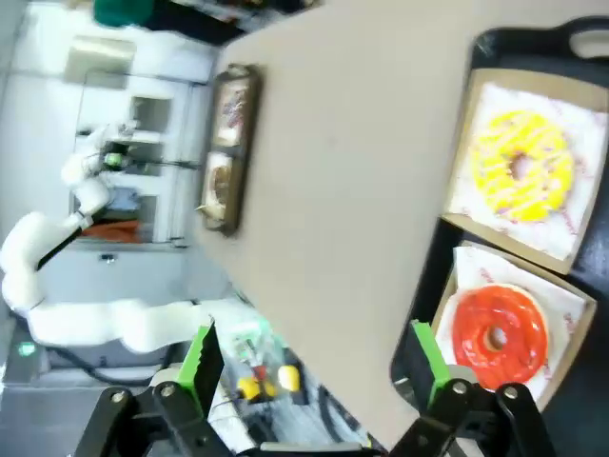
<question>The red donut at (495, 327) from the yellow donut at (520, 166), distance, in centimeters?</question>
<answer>Approx. 13.3 cm.</answer>
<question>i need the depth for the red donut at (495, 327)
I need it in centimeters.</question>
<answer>Approx. 24.8 cm.</answer>
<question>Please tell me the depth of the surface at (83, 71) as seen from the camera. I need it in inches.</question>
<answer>Approx. 126.2 in.</answer>
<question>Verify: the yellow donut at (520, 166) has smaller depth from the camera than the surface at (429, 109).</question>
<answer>Yes.</answer>
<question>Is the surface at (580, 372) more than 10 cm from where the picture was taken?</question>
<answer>Yes.</answer>
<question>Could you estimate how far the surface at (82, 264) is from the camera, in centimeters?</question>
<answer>Approx. 372.1 cm.</answer>
